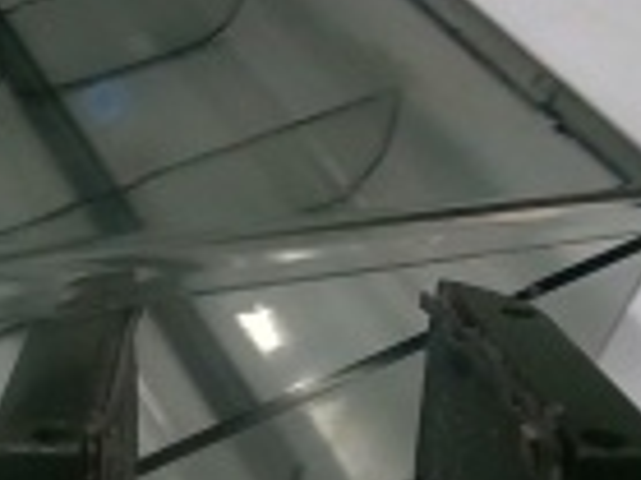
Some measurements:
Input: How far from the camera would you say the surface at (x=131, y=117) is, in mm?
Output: 220 millimetres
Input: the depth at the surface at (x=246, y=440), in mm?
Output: 123 millimetres
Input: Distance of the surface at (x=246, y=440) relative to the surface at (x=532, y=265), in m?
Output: 0.049 metres
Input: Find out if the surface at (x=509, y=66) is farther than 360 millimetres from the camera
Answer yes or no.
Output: No
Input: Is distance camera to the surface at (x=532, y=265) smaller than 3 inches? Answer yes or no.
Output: No
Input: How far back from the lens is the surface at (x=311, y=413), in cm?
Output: 12.7 centimetres
